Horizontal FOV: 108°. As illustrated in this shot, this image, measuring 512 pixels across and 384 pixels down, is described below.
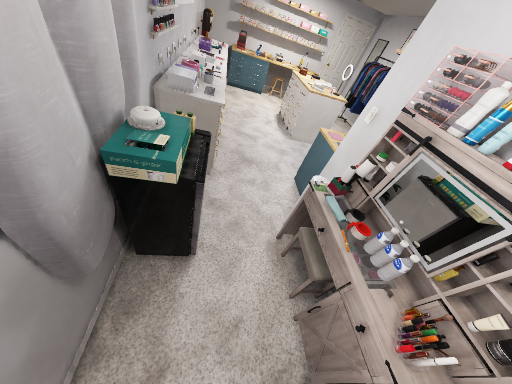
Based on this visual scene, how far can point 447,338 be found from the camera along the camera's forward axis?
72.1cm

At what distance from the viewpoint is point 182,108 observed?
1.647 metres

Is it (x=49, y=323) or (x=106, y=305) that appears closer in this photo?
(x=49, y=323)

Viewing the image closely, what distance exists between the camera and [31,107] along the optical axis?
42.4cm

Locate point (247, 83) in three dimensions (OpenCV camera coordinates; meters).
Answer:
(-0.214, -2.730, 4.663)

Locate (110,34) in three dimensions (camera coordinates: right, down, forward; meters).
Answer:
(-0.529, -0.573, 0.674)

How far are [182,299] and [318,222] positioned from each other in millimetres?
1069

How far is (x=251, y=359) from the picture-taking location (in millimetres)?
1161

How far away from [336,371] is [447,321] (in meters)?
0.553

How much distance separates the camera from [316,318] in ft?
3.665

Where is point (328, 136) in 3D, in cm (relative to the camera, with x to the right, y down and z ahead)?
(79.0, -60.5, 202.0)

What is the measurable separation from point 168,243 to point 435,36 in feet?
6.791

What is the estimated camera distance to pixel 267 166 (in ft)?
8.798

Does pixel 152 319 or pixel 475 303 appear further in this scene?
pixel 152 319

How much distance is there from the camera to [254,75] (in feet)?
14.930

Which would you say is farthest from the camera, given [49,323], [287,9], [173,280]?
[287,9]

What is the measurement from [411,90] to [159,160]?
149.1 cm

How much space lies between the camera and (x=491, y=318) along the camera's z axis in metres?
0.638

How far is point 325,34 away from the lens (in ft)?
14.596

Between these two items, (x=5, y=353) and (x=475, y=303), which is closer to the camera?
(x=5, y=353)

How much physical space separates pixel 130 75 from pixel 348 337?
1697 millimetres

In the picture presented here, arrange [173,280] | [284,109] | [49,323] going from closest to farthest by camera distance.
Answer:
[49,323], [173,280], [284,109]

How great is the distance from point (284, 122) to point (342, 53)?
2.906m
